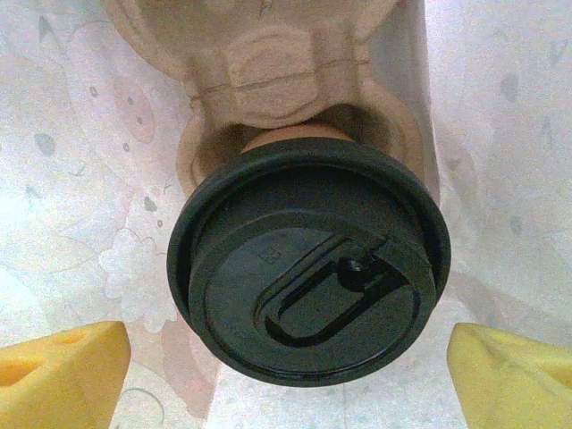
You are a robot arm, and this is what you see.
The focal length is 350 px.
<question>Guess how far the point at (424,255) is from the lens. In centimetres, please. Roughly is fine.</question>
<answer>10 cm</answer>
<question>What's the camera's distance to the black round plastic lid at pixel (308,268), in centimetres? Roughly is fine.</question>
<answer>10 cm</answer>
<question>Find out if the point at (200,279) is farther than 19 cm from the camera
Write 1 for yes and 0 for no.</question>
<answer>0</answer>
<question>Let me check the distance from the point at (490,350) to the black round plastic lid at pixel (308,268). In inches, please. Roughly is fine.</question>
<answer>2 in</answer>
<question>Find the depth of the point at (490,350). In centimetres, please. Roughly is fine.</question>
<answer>8 cm</answer>
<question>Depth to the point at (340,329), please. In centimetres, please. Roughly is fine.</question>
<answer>11 cm</answer>
